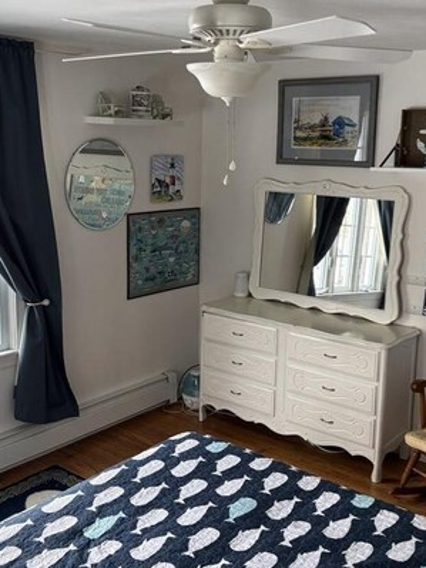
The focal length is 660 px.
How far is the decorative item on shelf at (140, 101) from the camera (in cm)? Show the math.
Endpoints: (140, 84), (140, 117)
Actual span ~ 20.7 cm
Span in pixels = 117 - 84 = 33 px
Distance = focal length * actual span / span in pixels = 660 * 20.7 / 33 = 414.0 cm
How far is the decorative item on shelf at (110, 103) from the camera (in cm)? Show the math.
Endpoints: (95, 109), (124, 109)
Actual span ~ 17.8 cm
Span in pixels = 124 - 95 = 29 px
Distance = focal length * actual span / span in pixels = 660 * 17.8 / 29 = 405.1 cm
